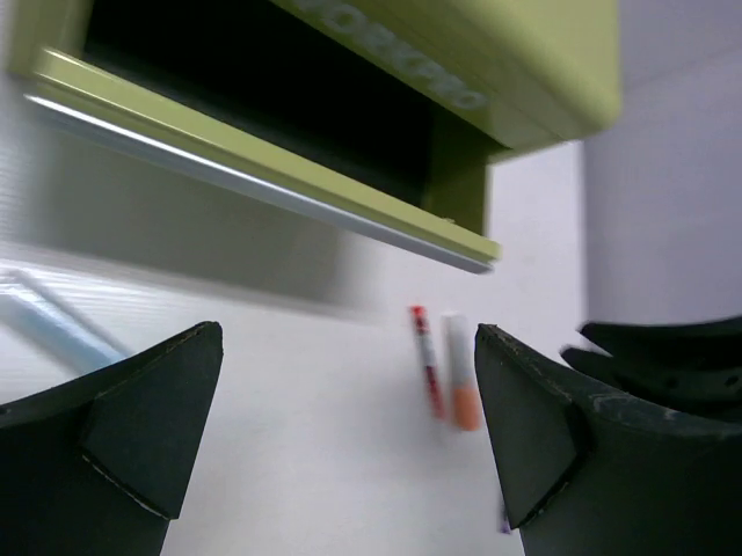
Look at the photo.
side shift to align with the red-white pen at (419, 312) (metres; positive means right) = 0.058
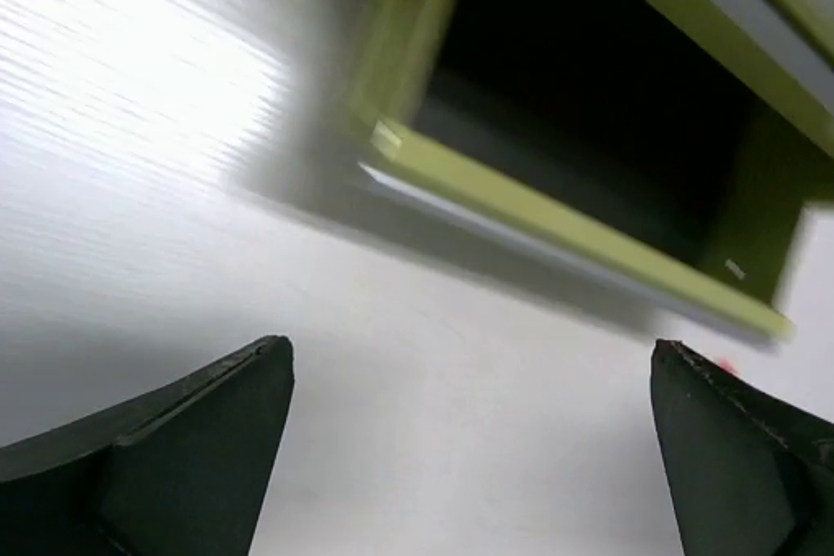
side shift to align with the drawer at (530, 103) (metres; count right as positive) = 0.021
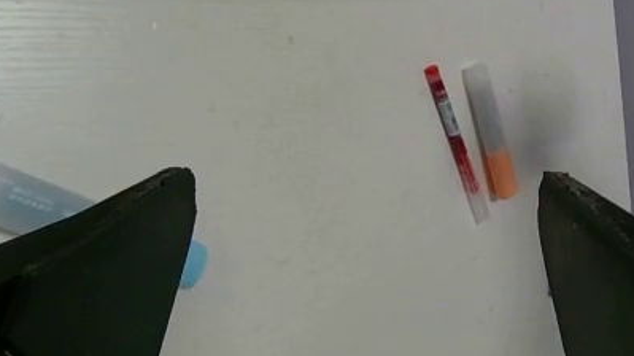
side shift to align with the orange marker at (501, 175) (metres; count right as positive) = 0.102
